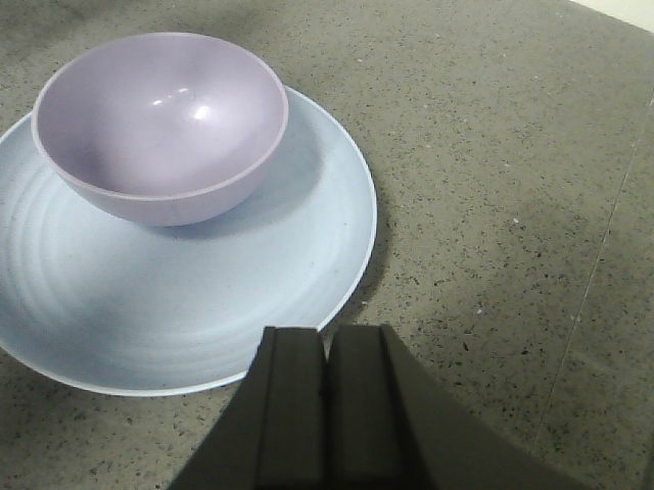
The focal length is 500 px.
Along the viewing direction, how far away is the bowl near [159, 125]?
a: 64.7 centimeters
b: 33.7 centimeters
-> b
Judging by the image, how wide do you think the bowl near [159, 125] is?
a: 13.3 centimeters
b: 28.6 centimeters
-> a
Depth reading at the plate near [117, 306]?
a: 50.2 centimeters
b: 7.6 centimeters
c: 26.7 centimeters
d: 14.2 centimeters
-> c
